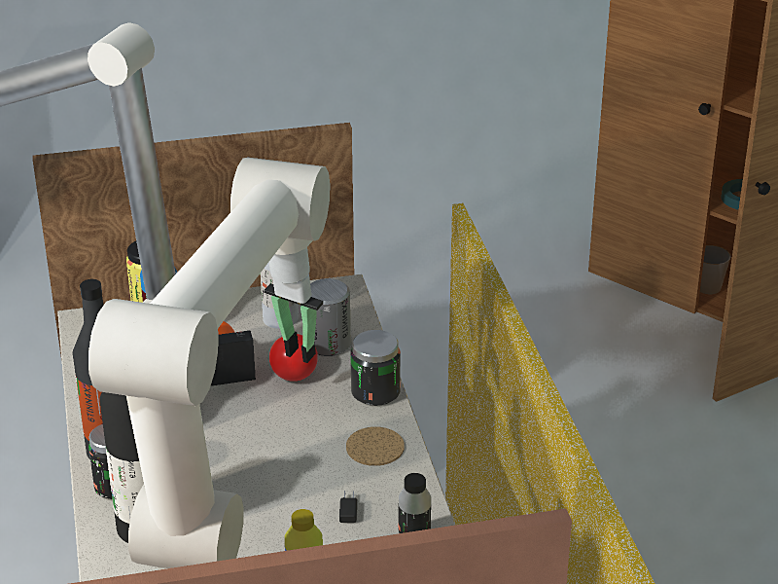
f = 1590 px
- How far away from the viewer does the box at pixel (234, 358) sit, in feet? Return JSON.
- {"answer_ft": 8}
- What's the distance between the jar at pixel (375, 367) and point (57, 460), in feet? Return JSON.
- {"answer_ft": 4}
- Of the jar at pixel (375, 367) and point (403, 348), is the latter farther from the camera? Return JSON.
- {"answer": true}
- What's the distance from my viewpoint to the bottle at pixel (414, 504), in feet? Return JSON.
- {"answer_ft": 7}
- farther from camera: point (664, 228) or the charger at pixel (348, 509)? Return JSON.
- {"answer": "point (664, 228)"}
